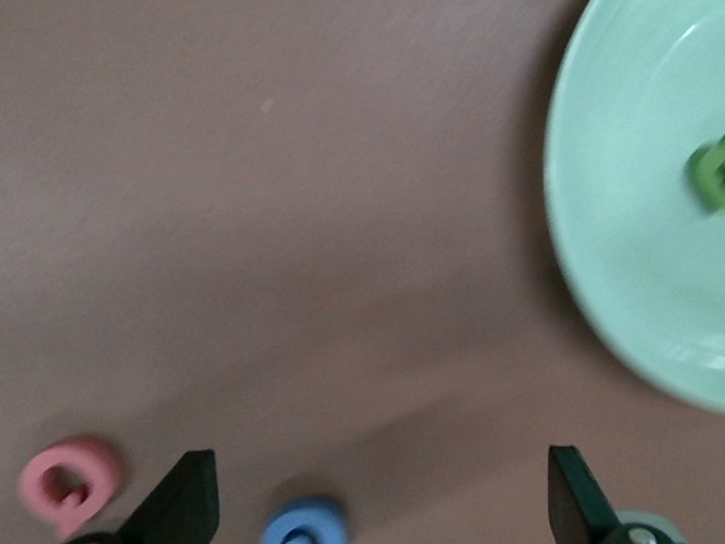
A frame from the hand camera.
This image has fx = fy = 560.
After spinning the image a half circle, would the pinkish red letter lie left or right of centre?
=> right
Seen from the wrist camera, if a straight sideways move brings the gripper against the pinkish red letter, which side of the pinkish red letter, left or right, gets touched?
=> right
